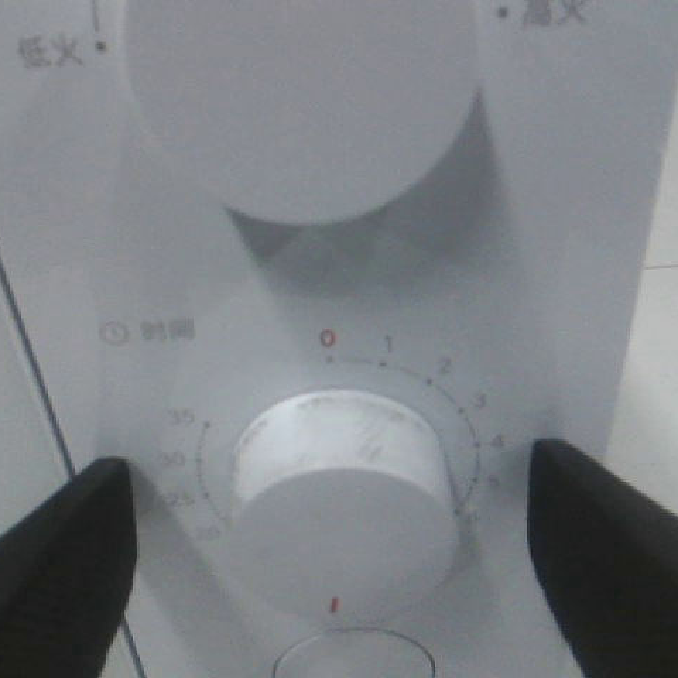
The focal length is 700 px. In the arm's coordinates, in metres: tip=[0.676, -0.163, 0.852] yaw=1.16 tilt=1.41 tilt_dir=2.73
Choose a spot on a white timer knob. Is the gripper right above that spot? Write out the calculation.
White timer knob: at (342, 510)
Going straight down, the gripper lands at: (321, 497)
Error right in the image ≈ 0.003 m
Error up in the image ≈ -0.011 m
Image right, in the arm's axes = (cos(yaw), sin(yaw)) = (cos(1.16), sin(1.16)) = (0.399, 0.917)
Image up, in the arm's axes = (-sin(yaw), cos(yaw)) = (-0.917, 0.399)
Move = error right * image right + error up * image up = 0.003 * (0.399, 0.917) + (-0.011) * (-0.917, 0.399) = (0.011, -0.002) m
New position = tip + move = (0.676, -0.163) + (0.011, -0.002) = (0.687, -0.165) m
Length of the move = sqrt(0.011^2 + (-0.002)^2) = 0.011 m
Lined up (within 0.02 m)? 0.011 < 0.02, so yes
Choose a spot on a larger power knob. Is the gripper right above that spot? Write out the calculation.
Larger power knob: at (300, 99)
Going straight down, the gripper lands at: (321, 497)
Error right in the image ≈ -0.005 m
Error up in the image ≈ -0.013 m (as if seen from straight overhead; perspective puts the point's pixel above the landing spot)
Image right, in the arm's axes = (cos(yaw), sin(yaw)) = (cos(1.16), sin(1.16)) = (0.399, 0.917)
Image up, in the arm's axes = (-sin(yaw), cos(yaw)) = (-0.917, 0.399)
Move = error right * image right + error up * image up = -0.005 * (0.399, 0.917) + (-0.013) * (-0.917, 0.399) = (0.010, -0.010) m
New position = tip + move = (0.676, -0.163) + (0.010, -0.010) = (0.686, -0.173) m
Length of the move = sqrt(0.010^2 + (-0.010)^2) = 0.014 m
Lined up (within 0.02 m)? 0.014 < 0.02, so yes
